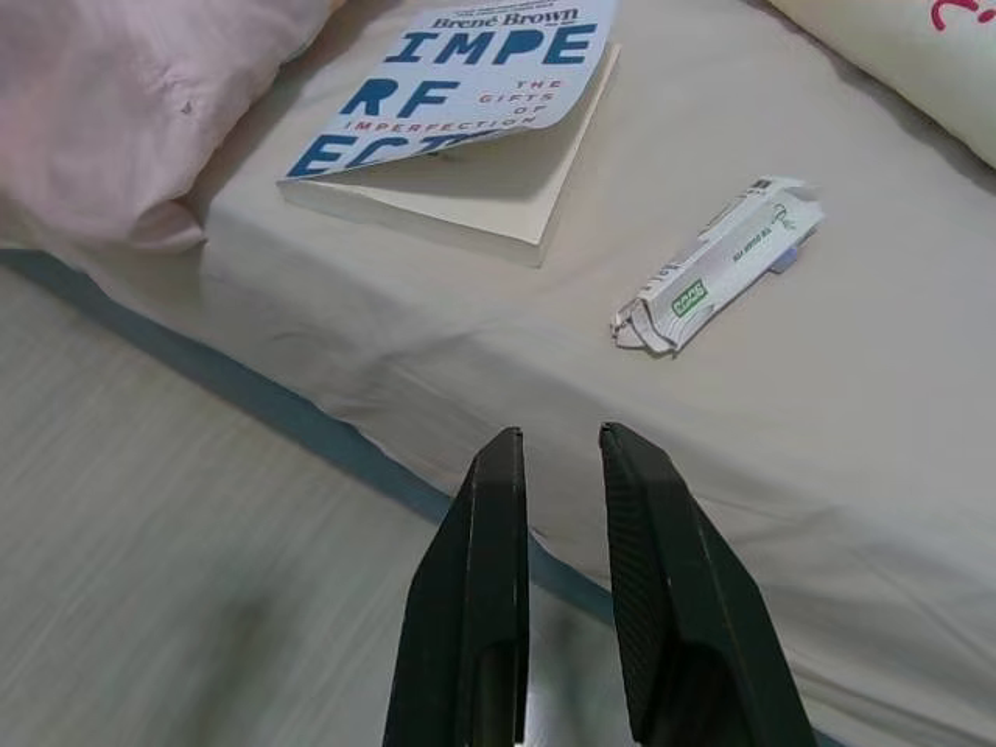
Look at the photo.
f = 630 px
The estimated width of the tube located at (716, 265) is 3.3cm.
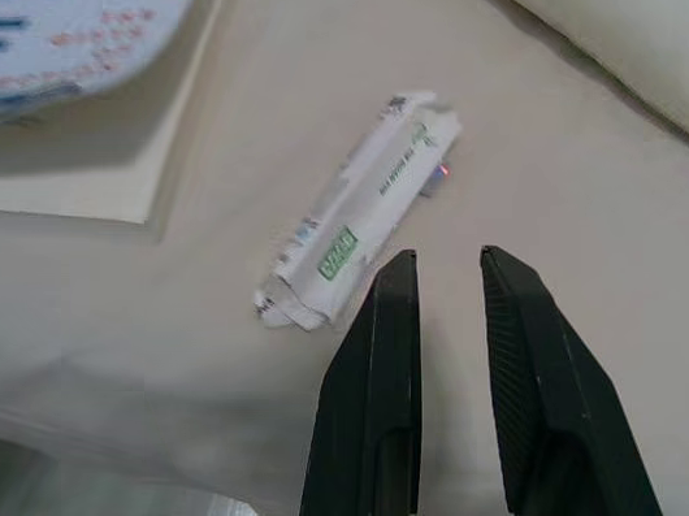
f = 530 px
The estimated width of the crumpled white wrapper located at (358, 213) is 3.3cm.
